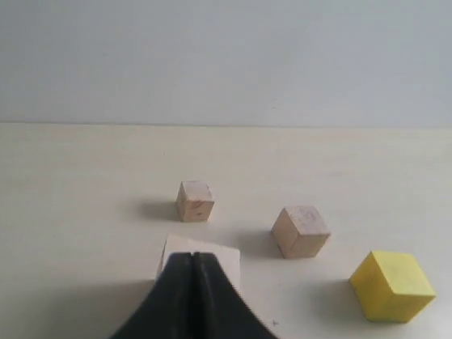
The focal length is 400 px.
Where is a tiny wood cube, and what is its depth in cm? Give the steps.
Location: (300, 230)
Edges: (288, 206), (312, 256)
Span in the image = √((312 - 288)² + (256 - 206)²) = 55 px
Actual span ≈ 7.6 cm
Distance = focal length × actual span / span in the image = 400 × 7.6 / 55 = 55.3 cm
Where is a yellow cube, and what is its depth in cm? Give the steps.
Location: (393, 289)
Edges: (371, 252), (409, 319)
Span in the image = √((409 - 371)² + (319 - 252)²) = 77 px
Actual span ≈ 9.5 cm
Distance = focal length × actual span / span in the image = 400 × 9.5 / 77 = 49.4 cm
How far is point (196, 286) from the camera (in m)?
0.097
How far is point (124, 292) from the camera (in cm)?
44.9
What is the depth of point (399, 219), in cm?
66.3
